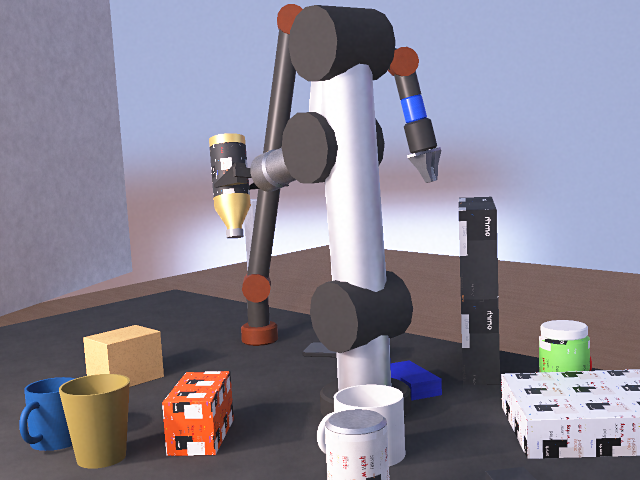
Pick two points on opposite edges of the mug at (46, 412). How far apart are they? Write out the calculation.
Physical size ≈ 10.7 cm
Endpoints: (45, 450), (47, 379)
Size in the image = √((47 - 45)² + (450 - 379)²) = 71 px
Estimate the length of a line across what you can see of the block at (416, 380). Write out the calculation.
Physical size ≈ 6.2 cm
Endpoints: (400, 380), (440, 380)
Size in the image = 440 - 400 = 40 px
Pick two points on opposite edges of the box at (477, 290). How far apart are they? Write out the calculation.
Physical size ≈ 5.6 cm
Endpoints: (461, 291), (497, 290)
Size in the image = √((497 - 461)² + (291 - 290)²) = 36 px
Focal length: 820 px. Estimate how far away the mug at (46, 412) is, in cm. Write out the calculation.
Depth = focal length × physical size / size in the image = 820 × 10.7 / 71 = 123.6 cm
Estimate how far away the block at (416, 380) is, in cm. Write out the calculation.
Depth = focal length × physical size / size in the image = 820 × 6.2 / 40 = 127.1 cm
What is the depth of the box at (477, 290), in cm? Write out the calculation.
Depth = focal length × physical size / size in the image = 820 × 5.6 / 36 = 127.6 cm
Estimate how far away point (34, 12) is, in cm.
560.5
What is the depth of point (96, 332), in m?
1.805
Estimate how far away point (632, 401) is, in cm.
107.3
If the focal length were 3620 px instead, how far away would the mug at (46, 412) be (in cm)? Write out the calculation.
Depth = focal length × physical size / size in the image = 3620 × 10.7 / 71 = 545.5 cm
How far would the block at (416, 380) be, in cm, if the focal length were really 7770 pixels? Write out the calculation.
Depth = focal length × physical size / size in the image = 7770 × 6.2 / 40 = 1204.3 cm
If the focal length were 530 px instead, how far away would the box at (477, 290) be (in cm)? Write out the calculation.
Depth = focal length × physical size / size in the image = 530 × 5.6 / 36 = 82.4 cm
